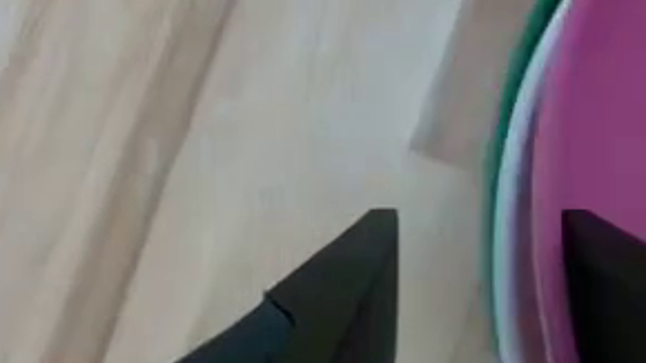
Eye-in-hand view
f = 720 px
Input: How far back from the lens is the spot at pixel column 442, row 61?
Output: roughly 0.223 m
Input: Measure how far the spot at pixel column 428, row 194 and the spot at pixel column 417, row 116 are from each other.
Output: roughly 0.025 m
Input: Is it the case that the spot at pixel column 428, row 194 lies farther from the camera than the spot at pixel column 604, row 114? Reply YES or NO.
Output: YES
Input: The spot at pixel column 348, row 114 is how far from the camera?
Output: roughly 0.230 m
Input: please estimate depth for the spot at pixel column 417, row 116
Output: roughly 0.224 m
